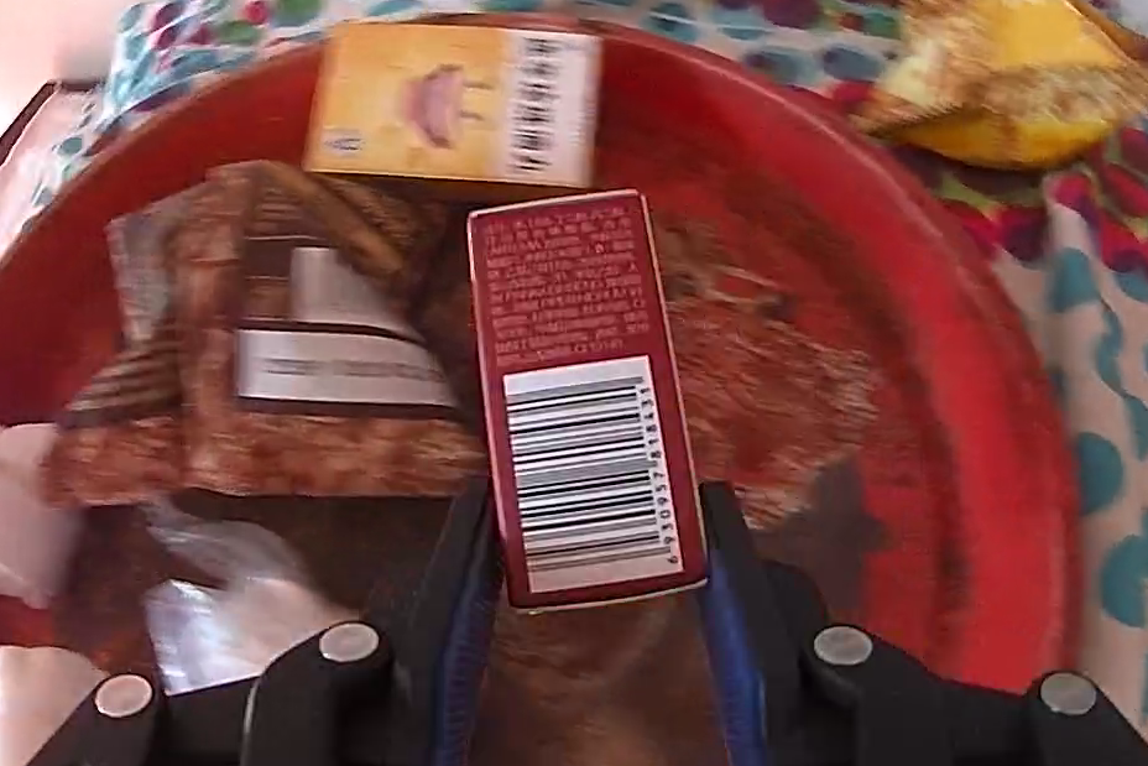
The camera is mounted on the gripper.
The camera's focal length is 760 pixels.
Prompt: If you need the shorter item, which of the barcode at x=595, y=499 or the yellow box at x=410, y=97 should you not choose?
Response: the yellow box

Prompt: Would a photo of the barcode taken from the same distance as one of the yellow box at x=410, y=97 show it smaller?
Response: yes

